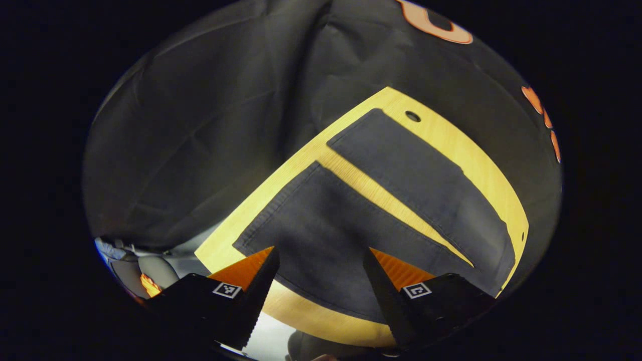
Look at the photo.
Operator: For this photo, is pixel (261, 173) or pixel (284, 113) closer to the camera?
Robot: Pixel (284, 113).
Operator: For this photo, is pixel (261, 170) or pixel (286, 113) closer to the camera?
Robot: Pixel (286, 113).
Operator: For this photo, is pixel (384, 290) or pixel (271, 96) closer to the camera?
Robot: Pixel (384, 290).
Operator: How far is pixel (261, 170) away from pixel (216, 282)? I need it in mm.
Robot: 817 millimeters.
